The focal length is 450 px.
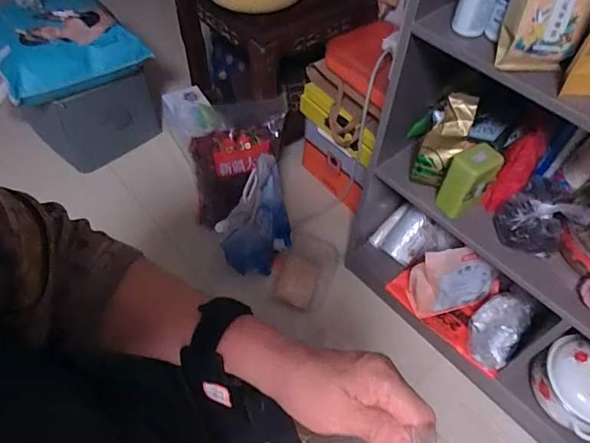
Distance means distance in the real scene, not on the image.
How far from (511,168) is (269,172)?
0.582 meters

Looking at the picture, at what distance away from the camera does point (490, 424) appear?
1103 millimetres

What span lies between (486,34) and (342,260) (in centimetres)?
73.2

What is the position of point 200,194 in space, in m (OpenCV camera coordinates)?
(-0.266, -0.076, 1.270)

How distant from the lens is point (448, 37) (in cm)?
70.1

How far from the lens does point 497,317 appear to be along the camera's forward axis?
1.046 meters

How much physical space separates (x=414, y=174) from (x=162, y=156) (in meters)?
0.938

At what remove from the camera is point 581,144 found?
82.7 centimetres

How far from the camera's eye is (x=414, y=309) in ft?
3.641

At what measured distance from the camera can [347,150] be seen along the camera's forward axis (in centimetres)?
127.4

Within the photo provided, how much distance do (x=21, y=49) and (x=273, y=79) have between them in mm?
689

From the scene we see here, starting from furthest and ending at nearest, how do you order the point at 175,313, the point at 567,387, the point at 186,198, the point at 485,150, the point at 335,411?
1. the point at 186,198
2. the point at 567,387
3. the point at 485,150
4. the point at 175,313
5. the point at 335,411

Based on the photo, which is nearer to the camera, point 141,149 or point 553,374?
point 553,374

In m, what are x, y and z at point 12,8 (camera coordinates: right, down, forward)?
(-0.802, -0.604, 1.284)

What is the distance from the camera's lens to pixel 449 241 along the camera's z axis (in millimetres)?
1131

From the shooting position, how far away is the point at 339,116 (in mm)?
1197

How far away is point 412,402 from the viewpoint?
28.1 cm

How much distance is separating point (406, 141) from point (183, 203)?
907 mm

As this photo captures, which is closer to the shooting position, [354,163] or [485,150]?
[485,150]

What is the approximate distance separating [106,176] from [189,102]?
39.6cm

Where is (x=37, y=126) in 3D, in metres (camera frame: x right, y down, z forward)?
(-0.829, -0.304, 1.454)

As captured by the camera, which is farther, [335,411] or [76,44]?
[76,44]

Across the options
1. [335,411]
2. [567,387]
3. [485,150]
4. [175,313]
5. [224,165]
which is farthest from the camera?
[224,165]
